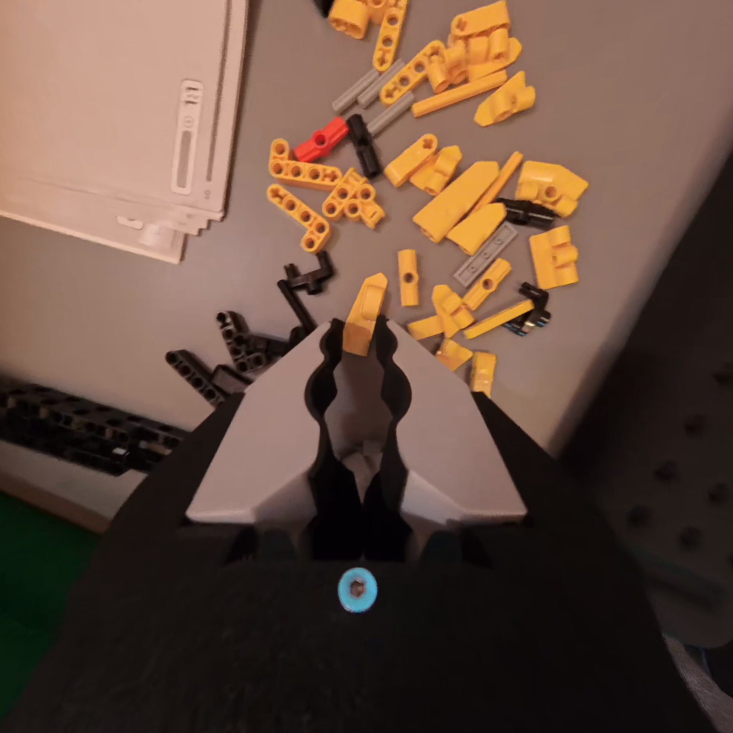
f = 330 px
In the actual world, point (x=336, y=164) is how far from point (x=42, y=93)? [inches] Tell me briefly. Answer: Point (x=336, y=164) and point (x=42, y=93) sit about 5.3 in from each other.
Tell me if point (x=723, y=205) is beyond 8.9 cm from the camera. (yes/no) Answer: yes
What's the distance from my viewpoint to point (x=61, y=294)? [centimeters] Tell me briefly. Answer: The distance from the camera to point (x=61, y=294) is 15.7 cm.
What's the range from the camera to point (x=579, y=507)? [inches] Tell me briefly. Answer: The distance from the camera to point (x=579, y=507) is 2.6 in.
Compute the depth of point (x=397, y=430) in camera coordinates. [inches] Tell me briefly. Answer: Relative to the camera, point (x=397, y=430) sits at a depth of 3.3 in.
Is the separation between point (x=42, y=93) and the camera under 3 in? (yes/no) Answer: no
